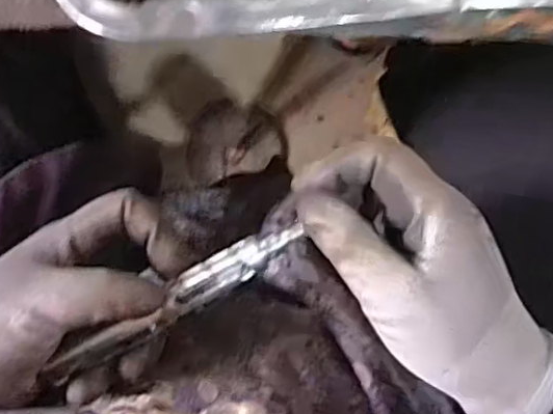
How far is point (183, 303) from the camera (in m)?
0.315
